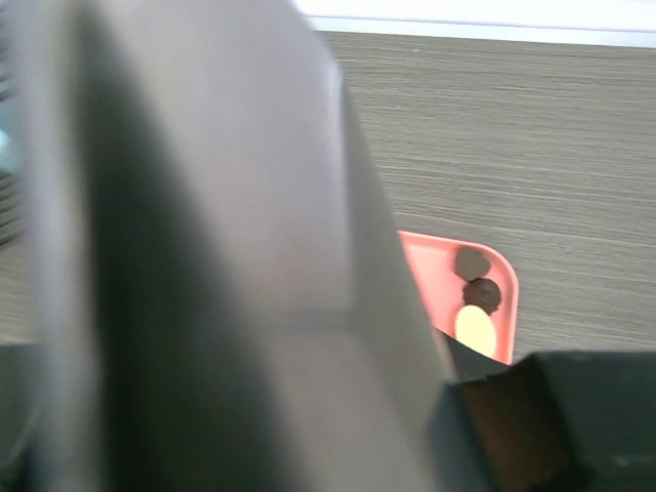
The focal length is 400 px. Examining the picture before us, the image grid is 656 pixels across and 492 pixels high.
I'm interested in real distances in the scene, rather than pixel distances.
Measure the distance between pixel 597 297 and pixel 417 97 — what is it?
0.230 meters

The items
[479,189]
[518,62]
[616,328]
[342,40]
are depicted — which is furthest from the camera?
[342,40]

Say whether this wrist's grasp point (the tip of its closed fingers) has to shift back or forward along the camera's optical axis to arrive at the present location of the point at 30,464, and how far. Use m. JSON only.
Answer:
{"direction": "back", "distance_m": 0.118}

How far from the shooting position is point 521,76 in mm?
374

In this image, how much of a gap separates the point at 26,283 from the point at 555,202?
18.79 inches

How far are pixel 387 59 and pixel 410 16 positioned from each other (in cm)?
6.3

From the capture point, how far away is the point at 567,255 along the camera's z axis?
0.313 metres

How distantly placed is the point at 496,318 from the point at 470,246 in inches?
2.25

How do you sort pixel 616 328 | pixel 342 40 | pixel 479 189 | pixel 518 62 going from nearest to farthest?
pixel 616 328 → pixel 479 189 → pixel 518 62 → pixel 342 40

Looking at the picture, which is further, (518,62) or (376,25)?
(376,25)

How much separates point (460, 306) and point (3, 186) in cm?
45.6

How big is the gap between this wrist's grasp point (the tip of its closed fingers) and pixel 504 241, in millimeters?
227

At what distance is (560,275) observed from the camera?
30.9cm

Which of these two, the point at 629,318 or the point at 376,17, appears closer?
the point at 629,318

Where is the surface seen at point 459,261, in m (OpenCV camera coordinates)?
(0.100, 0.013, 0.308)

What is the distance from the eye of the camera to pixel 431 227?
0.336 m

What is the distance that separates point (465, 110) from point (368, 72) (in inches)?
4.09

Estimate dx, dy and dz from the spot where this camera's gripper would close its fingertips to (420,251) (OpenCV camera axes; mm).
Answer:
(77, -13, 177)

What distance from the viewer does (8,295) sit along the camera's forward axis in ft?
1.213

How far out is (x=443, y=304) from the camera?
31.0 centimetres

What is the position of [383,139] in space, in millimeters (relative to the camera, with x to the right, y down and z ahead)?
(50, -97, 370)

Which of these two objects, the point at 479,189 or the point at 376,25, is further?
the point at 376,25

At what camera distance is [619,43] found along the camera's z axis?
0.375 m

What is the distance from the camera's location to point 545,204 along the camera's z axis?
1.079 feet

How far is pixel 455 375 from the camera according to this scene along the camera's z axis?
0.067 m

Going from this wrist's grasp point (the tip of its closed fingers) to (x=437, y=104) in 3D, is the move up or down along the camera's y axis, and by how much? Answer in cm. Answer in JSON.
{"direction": "up", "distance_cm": 15.1}

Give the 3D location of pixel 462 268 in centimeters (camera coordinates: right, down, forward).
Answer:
(10.1, 1.7, 30.5)
